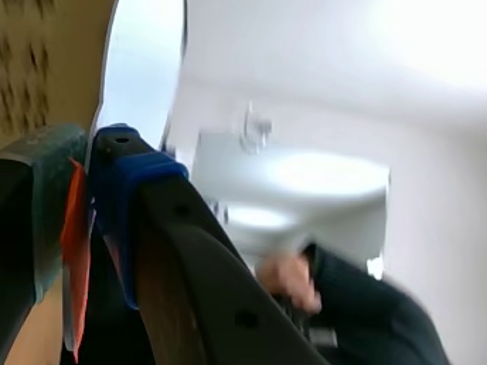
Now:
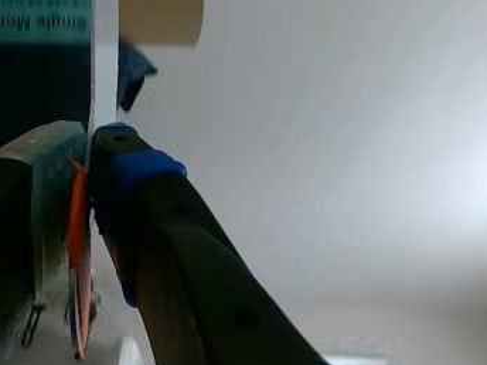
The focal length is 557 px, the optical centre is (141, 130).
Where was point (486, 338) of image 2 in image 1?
out of view
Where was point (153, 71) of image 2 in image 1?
out of view
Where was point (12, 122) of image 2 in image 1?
out of view
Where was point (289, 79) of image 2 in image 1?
out of view
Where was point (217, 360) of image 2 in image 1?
on the gripper
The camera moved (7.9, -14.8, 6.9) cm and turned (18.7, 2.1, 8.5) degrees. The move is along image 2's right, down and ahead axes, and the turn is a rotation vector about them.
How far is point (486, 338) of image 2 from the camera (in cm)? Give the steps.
Same point in image 1: out of view, so can't triangulate
Depth: about 220.0 cm
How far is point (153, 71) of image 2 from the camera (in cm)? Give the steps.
Same point in image 1: out of view, so can't triangulate
Depth: about 71.5 cm
